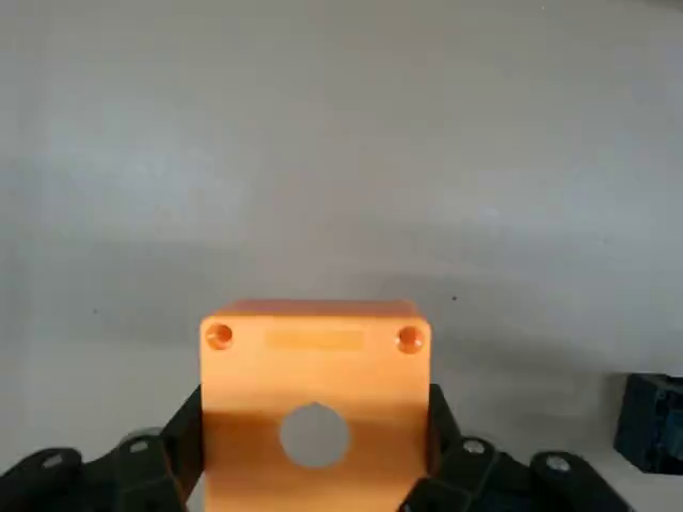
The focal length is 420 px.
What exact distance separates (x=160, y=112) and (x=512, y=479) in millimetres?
338

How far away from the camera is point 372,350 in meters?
0.124

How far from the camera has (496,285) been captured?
1.175 feet

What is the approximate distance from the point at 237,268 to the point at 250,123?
0.385 feet

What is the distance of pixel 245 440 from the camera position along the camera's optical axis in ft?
0.413

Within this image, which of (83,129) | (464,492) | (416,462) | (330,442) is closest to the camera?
(464,492)

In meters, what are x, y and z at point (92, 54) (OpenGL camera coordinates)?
(-0.193, 0.160, -0.316)

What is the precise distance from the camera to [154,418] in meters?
0.353

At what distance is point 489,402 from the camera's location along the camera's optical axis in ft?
1.215

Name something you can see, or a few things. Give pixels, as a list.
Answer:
- orange plastic box [315, 406]

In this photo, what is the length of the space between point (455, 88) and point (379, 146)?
7.8 centimetres

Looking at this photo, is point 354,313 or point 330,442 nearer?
point 354,313

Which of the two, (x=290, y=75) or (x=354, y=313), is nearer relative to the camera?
(x=354, y=313)

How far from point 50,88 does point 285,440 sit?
0.342 metres

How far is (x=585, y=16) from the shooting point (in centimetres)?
33.7

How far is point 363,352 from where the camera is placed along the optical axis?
124 mm

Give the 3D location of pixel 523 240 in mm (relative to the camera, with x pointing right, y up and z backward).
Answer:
(155, 18, -355)

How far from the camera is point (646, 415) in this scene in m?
0.352
